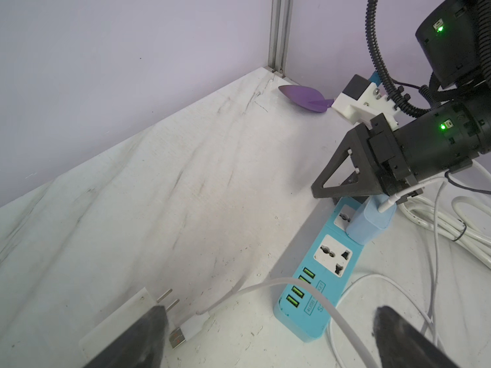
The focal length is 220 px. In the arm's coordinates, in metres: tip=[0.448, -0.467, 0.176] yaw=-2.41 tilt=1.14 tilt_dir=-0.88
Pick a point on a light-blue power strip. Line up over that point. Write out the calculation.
Light-blue power strip: at (326, 267)
Going straight down, the gripper lands at: (262, 353)
Offset right in the picture ≈ 0.068 m
Offset up in the picture ≈ 0.072 m
Picture right, in the arm's axes = (cos(yaw), sin(yaw)) = (cos(-2.41), sin(-2.41)) = (-0.744, -0.668)
Picture up, in the arm's axes = (-sin(yaw), cos(yaw)) = (0.668, -0.744)
Move = offset right × picture right + offset up × picture up = 0.068 × (-0.744, -0.668) + 0.072 × (0.668, -0.744) = (-0.002, -0.099) m
Goal = tip + move = (0.448, -0.467) + (-0.002, -0.099) = (0.446, -0.566) m
Length of the move = √((-0.002)² + (-0.099)²) = 0.099 m
Lined up before moving (within 0.02 m)? 0.099 ≥ 0.02, so no
